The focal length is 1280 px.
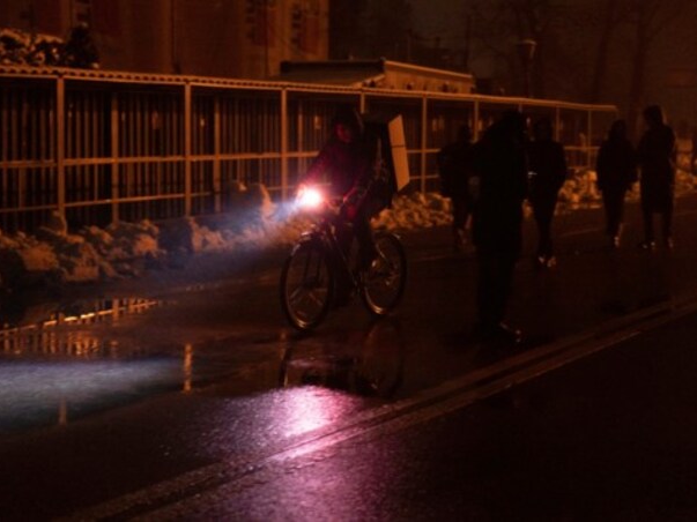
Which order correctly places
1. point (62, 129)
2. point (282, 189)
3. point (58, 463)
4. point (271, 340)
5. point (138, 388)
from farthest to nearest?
1. point (282, 189)
2. point (62, 129)
3. point (271, 340)
4. point (138, 388)
5. point (58, 463)

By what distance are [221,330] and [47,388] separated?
2.77 metres

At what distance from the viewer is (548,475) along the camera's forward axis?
655 centimetres

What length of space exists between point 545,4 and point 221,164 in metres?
31.5

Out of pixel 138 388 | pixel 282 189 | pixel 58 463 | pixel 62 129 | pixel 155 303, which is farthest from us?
pixel 282 189

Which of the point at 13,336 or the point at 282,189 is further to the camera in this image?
the point at 282,189

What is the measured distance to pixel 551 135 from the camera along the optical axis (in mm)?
15854

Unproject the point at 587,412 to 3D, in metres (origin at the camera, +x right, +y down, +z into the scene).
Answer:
(1.50, 0.95, 8.00)

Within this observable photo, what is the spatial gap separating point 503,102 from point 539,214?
1520cm

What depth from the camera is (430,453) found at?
693 cm

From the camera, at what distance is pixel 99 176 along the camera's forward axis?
18.3 meters

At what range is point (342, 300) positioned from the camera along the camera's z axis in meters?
11.3

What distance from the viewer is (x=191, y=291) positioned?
1384 cm

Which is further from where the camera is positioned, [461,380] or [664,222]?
[664,222]

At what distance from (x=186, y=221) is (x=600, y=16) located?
137 ft

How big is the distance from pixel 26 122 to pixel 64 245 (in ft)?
8.97

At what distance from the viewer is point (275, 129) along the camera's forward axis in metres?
22.4

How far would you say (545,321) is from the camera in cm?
1180

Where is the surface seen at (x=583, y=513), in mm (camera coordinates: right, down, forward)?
(1079, 1162, 5879)

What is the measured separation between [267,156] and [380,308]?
34.1 feet

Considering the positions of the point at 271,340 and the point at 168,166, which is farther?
the point at 168,166

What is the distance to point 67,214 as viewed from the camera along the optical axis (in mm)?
17734

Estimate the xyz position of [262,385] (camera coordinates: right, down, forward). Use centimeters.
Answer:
(-59, 86, 880)
